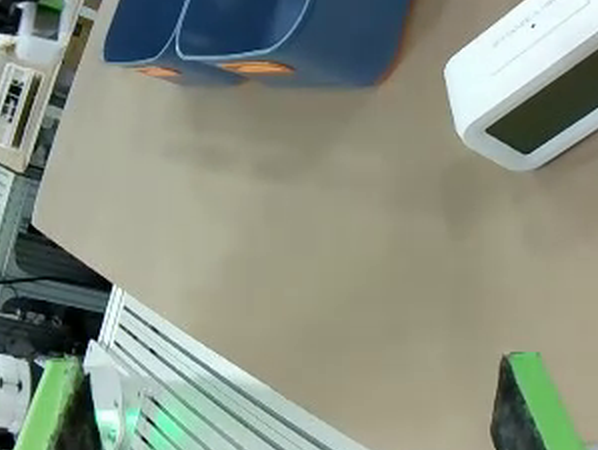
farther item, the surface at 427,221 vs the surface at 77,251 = The surface at 77,251.
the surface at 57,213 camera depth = 42 inches.
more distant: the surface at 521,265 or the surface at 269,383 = The surface at 269,383.
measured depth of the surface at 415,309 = 18 inches.
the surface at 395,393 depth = 18 inches.
